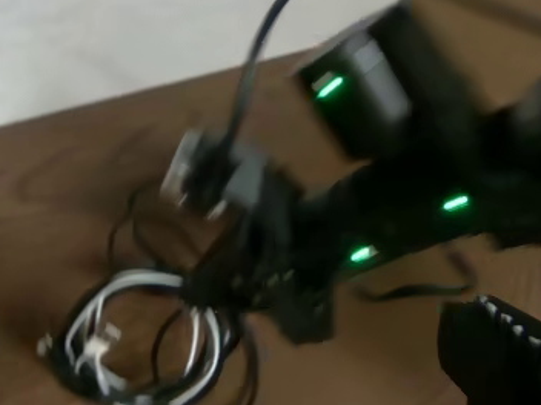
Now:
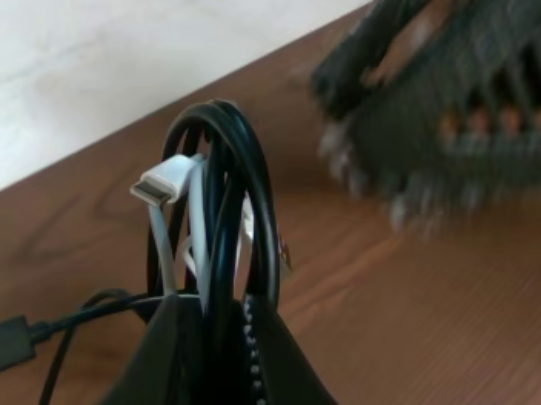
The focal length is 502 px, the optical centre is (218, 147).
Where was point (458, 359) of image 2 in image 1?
[345, 395]
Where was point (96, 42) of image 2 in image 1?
[57, 17]
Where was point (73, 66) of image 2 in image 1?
[27, 36]
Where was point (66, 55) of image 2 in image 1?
[24, 24]
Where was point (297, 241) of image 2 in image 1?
hidden
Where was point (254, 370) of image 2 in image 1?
on the gripper
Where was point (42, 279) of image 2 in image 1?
out of view
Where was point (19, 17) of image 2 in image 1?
out of view
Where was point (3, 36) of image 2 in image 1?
out of view
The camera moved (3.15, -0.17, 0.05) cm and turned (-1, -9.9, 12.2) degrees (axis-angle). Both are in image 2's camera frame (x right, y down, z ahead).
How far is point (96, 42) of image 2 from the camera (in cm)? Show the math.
In image 1: (57, 17)
Lens distortion: small
Without the rotation = (57, 17) rotated by (1, 9.9, -12.2) degrees = (124, 40)
Shift in x = 124 - 96 = 28 px
Pixels from centre = 124 - 218 = -94 px
Depth = (focal length · move right - pixels from centre · move ahead) / shift = (502 · 3.15 - (-94) · 0.05) / 28 = (1581.3 - (-4.7)) / 28 = 1586 / 28 = 56.6 cm
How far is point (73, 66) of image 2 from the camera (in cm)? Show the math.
In image 1: (27, 36)
Lens distortion: small
Without the rotation = (27, 36) rotated by (1, 9.9, -12.2) degrees = (101, 65)
Shift in x = 101 - 73 = 28 px
Pixels from centre = 101 - 218 = -117 px
Depth = (focal length · move right - pixels from centre · move ahead) / shift = (502 · 3.15 - (-117) · 0.05) / 28 = (1581.3 - (-5.85)) / 28 = 1587.15 / 28 = 56.7 cm
